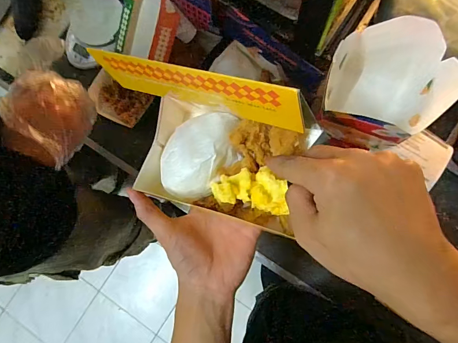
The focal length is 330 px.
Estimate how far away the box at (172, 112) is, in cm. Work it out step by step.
Opposite edges: (89, 53), (310, 111)
Real size ≈ 20.0 cm
Size in the image = √((310 - 89)² + (111 - 53)²) = 228 px
Distance = focal length · real size / size in the image = 330 · 20.0 / 228 = 28.9 cm
